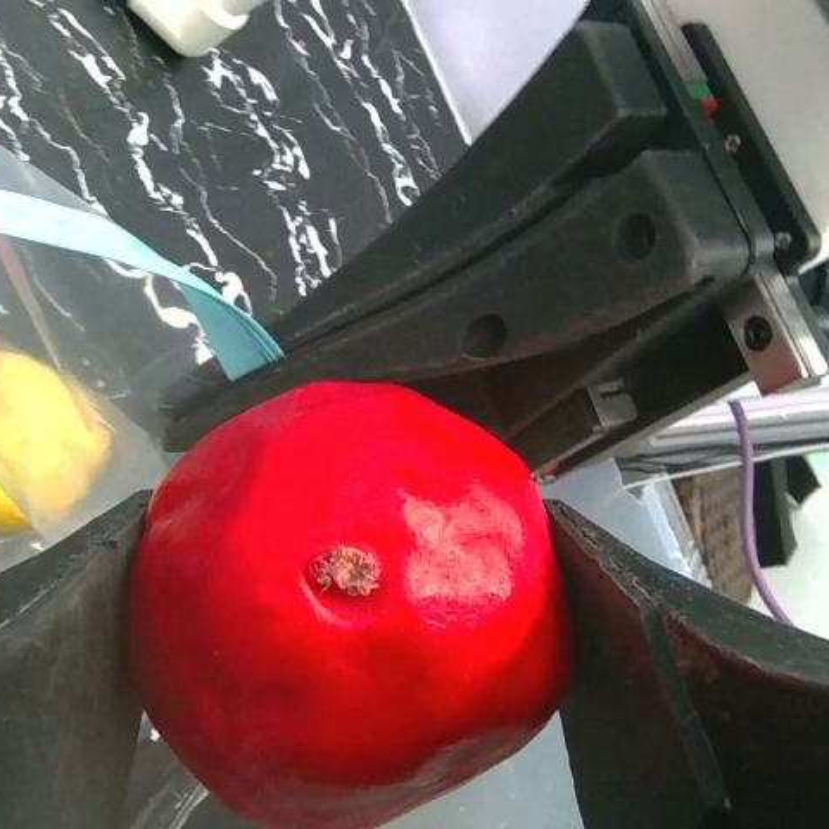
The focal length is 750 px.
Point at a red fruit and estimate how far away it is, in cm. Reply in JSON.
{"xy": [348, 617], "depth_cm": 9.4}
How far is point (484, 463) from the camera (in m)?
0.11
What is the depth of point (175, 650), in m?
0.10
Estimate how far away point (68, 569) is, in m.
0.10
